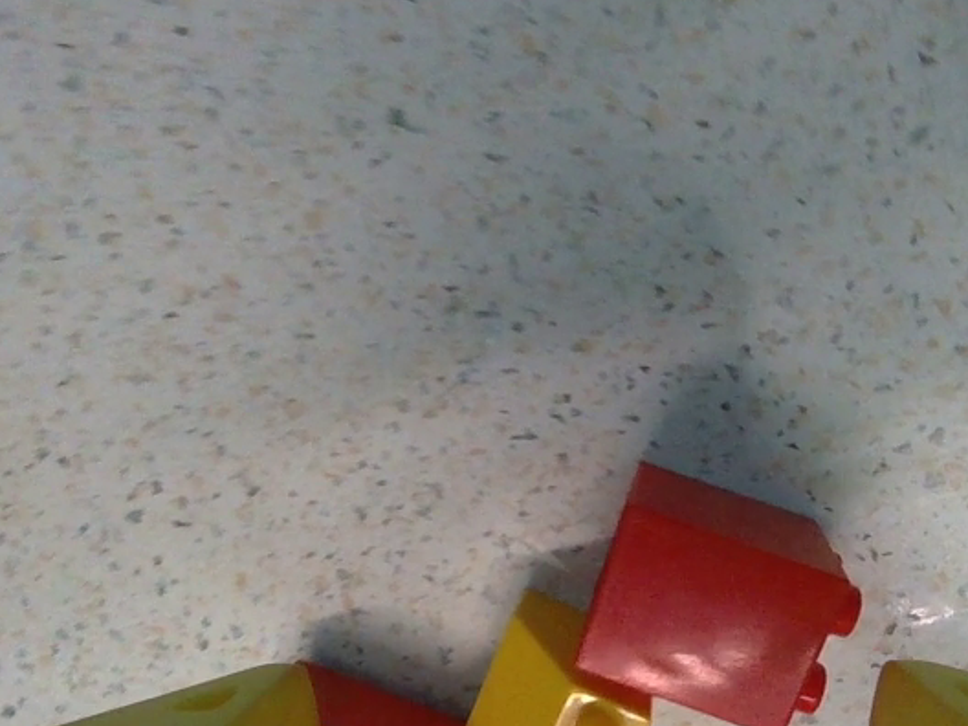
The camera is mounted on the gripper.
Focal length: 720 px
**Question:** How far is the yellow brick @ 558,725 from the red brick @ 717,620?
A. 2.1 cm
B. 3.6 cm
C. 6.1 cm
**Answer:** B

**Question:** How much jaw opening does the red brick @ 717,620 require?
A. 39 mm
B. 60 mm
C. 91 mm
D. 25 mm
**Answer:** A

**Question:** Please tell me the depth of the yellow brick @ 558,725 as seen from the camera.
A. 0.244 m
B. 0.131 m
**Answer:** B

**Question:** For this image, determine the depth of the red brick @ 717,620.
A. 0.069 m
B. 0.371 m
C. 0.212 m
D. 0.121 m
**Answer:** D

